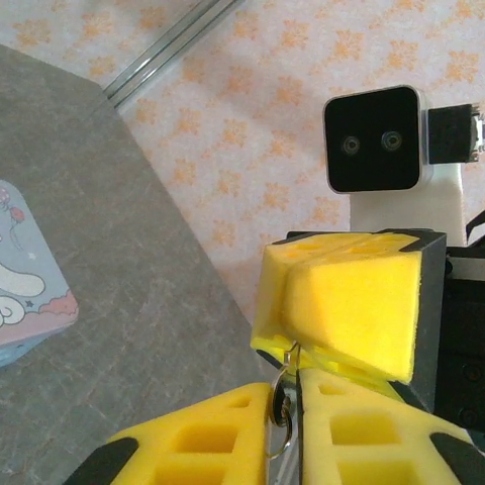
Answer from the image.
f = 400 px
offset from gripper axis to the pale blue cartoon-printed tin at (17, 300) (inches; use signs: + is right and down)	[-7, 3]
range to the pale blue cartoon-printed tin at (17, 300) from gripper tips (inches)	10
